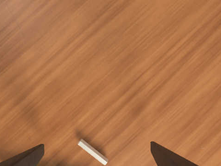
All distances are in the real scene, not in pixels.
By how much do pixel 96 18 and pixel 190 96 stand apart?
0.114 meters

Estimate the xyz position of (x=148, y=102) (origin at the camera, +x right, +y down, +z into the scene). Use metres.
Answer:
(0.036, 0.018, 0.150)

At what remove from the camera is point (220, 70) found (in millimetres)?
153

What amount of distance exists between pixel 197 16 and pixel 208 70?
0.172 ft

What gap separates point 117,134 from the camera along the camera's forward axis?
148mm

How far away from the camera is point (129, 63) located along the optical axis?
14.9 cm

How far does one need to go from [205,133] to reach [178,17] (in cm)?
11.2

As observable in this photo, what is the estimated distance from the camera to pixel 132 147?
0.487 feet

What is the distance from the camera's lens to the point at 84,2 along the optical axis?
14.8 centimetres

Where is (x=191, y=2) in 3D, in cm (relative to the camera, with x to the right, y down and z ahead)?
(7.7, -7.6, 15.2)

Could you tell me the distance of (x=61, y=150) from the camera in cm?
14.6

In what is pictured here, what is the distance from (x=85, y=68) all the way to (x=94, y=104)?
0.034 m

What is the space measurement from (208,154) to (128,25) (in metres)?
0.142

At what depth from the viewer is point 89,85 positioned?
0.484ft

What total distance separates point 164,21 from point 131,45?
38 millimetres

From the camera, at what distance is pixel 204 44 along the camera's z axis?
0.500ft

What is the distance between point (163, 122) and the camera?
0.150m

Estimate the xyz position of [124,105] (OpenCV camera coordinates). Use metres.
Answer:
(0.013, 0.021, 0.149)
